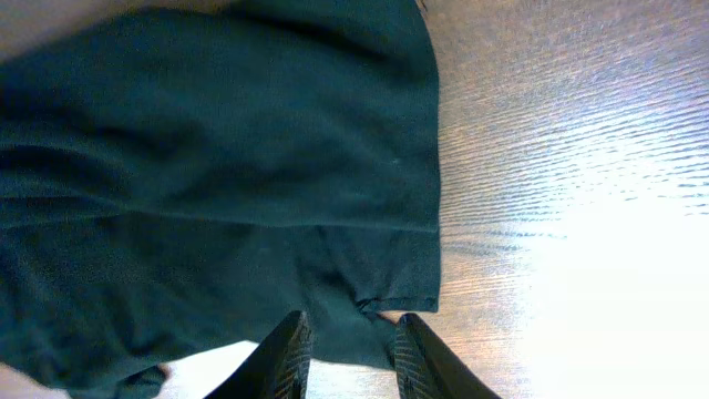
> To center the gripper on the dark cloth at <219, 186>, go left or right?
left
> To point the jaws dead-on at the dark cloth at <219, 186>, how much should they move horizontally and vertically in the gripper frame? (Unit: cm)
left: 8.7 cm, then down: 2.0 cm
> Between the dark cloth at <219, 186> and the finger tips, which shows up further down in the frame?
the finger tips
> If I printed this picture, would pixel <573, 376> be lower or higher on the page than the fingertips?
lower
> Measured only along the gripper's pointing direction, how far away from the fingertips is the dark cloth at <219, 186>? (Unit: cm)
~14.6 cm
